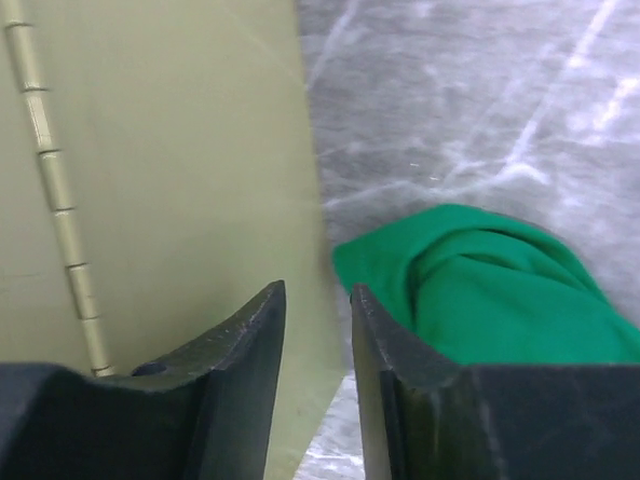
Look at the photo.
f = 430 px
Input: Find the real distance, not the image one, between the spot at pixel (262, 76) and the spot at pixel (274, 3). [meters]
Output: 0.048 m
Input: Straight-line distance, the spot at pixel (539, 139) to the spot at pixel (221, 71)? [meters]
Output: 0.159 m
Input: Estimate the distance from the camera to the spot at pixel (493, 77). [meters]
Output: 0.214 m
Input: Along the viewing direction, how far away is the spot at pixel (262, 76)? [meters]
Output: 0.195 m
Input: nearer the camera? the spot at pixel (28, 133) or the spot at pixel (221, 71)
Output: the spot at pixel (28, 133)
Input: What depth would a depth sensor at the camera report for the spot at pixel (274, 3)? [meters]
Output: 0.214 m
